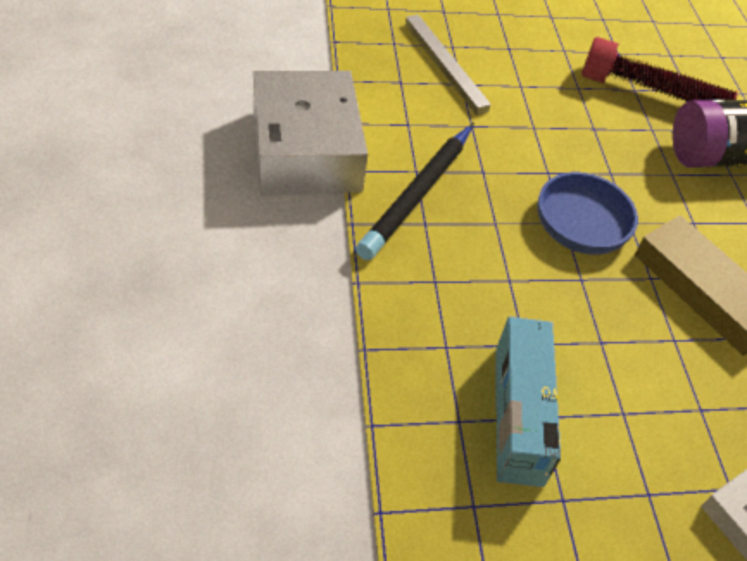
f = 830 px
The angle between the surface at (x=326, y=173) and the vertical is 0°.
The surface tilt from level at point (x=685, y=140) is 90°.
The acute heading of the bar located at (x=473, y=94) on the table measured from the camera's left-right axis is 64°.
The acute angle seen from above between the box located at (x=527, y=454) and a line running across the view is 85°.
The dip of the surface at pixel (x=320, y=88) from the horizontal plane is 0°.
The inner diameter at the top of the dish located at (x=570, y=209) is 0.06 metres.
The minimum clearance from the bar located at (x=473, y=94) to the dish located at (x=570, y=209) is 0.08 metres.
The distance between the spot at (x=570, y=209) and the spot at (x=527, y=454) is 0.19 metres.
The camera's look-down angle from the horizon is 52°.
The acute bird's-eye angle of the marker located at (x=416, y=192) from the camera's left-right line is 58°.
